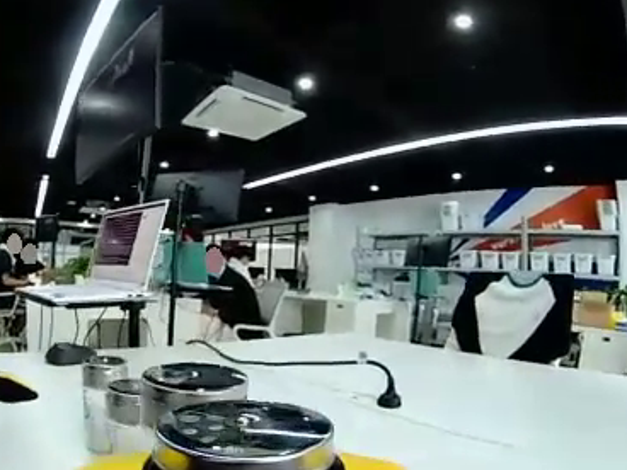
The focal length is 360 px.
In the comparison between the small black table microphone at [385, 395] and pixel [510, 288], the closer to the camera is the small black table microphone at [385, 395].
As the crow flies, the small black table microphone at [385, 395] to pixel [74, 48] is 3.43 m.
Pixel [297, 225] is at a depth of 5.99 m.
